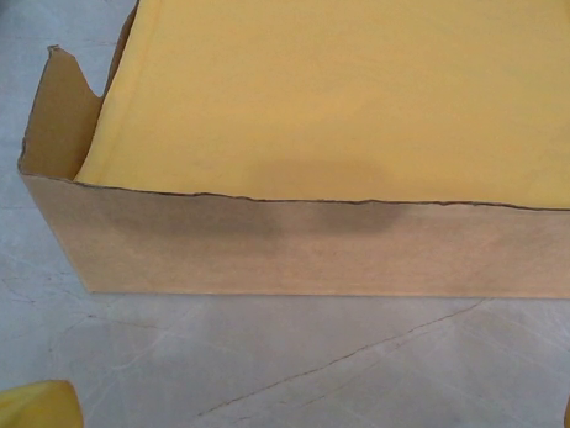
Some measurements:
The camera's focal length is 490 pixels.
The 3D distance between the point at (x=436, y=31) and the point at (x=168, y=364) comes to 17.7 cm.
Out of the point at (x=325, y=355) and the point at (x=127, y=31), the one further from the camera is the point at (x=127, y=31).
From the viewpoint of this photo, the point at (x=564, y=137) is 17.5 cm away.
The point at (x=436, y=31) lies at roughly 21.5 cm from the camera.
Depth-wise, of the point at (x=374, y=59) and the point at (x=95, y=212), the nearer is the point at (x=95, y=212).
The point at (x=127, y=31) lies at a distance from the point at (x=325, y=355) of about 15.4 cm.
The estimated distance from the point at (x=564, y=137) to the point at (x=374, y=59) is 8.0 cm.
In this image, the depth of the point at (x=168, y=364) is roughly 14.8 cm.
